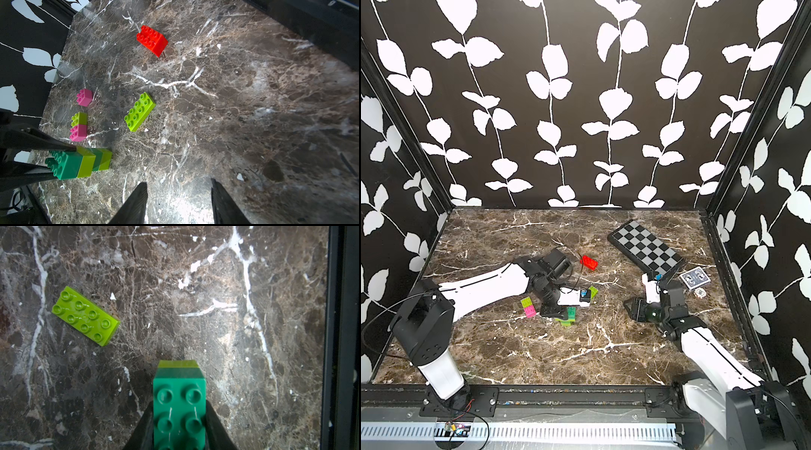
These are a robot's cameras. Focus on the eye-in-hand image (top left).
which one closer to camera, the long lime brick at 139,111 or the single pink brick at 84,97? -> long lime brick
Set the gripper width for the single pink brick at 84,97: how wide is it? (Unit: cm) Leave out the unit. -> 4.3
how long is the long lime brick at 139,111 actually, not in the image
(Unit: cm) Leave out the unit. -> 6.5
